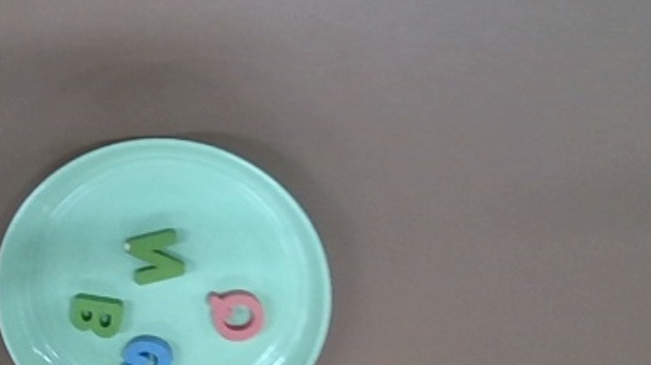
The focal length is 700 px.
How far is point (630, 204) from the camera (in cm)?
42.1
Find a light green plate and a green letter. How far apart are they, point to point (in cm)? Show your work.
Light green plate: at (245, 238), depth ≈ 42.2 cm
Green letter: at (148, 247), depth ≈ 41.9 cm
Offset in the image plane ≈ 5.9 cm
Depth offset = 42.2 - 41.9 = 0.3 cm
Total distance = sqrt(offset in the image plane^2 + depth offset^2) = sqrt(5.9^2 + 0.3^2) = 5.9 cm
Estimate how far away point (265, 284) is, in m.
0.430
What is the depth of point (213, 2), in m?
0.384
